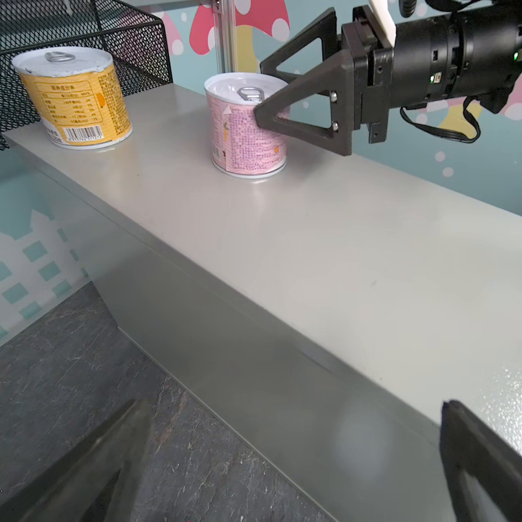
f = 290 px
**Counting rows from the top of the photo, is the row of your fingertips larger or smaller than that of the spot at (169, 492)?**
The row number is smaller for the fingertips.

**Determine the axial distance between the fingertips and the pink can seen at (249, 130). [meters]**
Estimated 0.196 m.

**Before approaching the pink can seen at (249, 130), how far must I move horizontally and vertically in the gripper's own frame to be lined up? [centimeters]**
Shift 3.3 cm to the left and 6.3 cm up.

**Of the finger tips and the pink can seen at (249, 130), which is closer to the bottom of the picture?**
The finger tips are nearer the bottom of the picture than the pink can seen at (249, 130).

